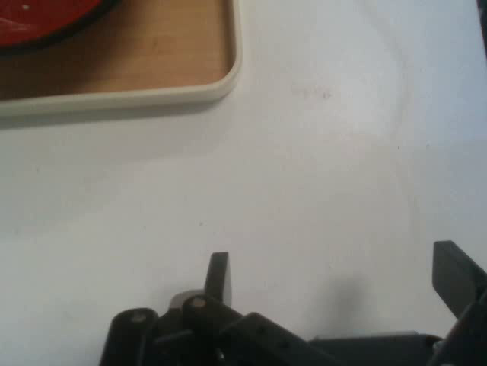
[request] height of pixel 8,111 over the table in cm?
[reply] Its height is 1.6cm.
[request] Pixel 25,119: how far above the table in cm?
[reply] It's 0.0cm up.
